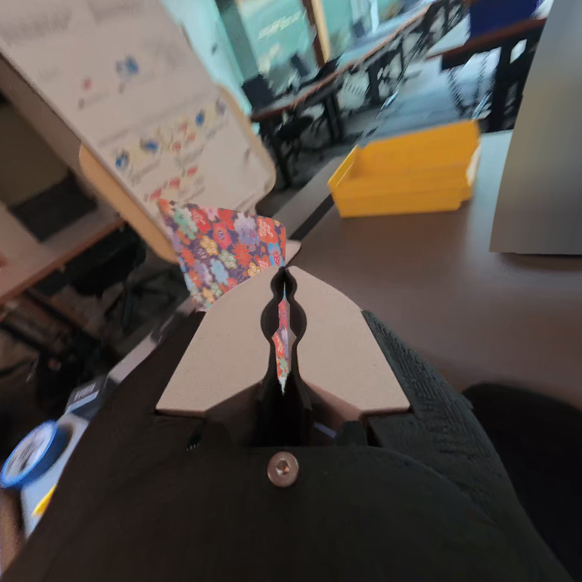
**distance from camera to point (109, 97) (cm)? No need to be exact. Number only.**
40

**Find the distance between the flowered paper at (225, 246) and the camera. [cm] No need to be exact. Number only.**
15

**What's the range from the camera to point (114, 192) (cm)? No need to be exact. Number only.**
41

